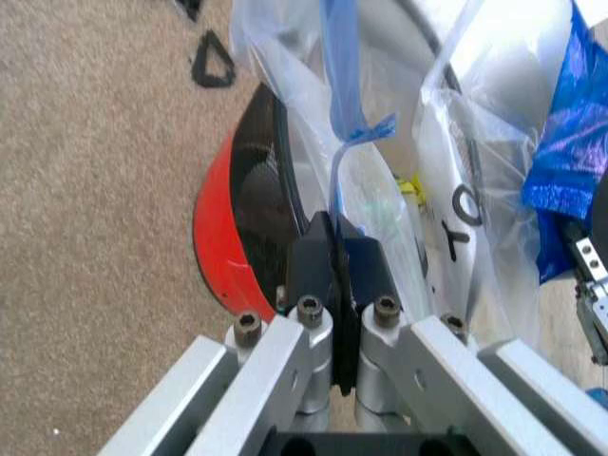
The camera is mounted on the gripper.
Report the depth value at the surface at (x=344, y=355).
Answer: 9.9 centimetres
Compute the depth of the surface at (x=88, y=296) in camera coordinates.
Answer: 31.9 centimetres
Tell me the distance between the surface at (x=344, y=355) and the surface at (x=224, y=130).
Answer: 38.0 centimetres
